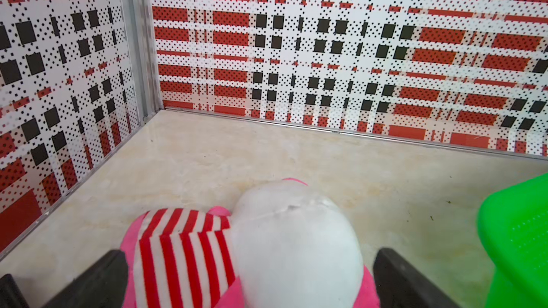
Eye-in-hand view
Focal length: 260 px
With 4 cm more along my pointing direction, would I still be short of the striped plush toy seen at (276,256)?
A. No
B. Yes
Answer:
B
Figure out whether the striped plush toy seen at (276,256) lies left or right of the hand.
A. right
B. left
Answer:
A
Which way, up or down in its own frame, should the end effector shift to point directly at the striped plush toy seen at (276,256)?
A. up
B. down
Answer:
B
